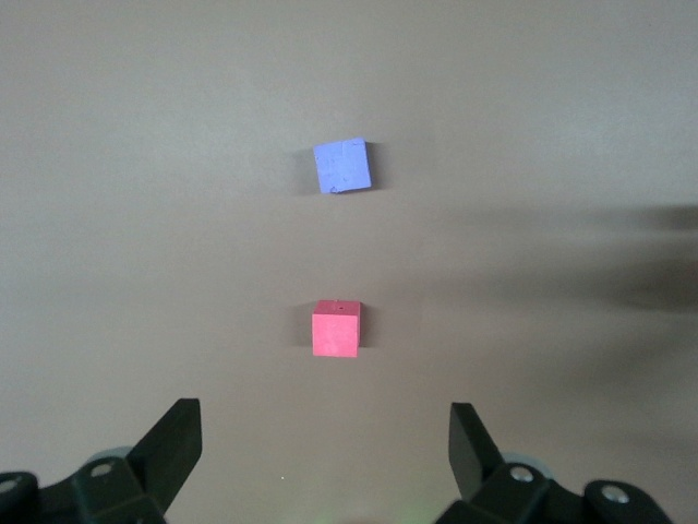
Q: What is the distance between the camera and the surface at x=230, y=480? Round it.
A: 0.68 meters.
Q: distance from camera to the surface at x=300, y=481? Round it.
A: 0.68 meters.
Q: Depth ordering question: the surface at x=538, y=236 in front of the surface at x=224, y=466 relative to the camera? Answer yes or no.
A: Yes.
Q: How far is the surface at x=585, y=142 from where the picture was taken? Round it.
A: 0.54 meters.
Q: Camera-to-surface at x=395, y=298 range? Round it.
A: 0.60 meters.
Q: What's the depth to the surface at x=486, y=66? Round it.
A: 0.53 meters.
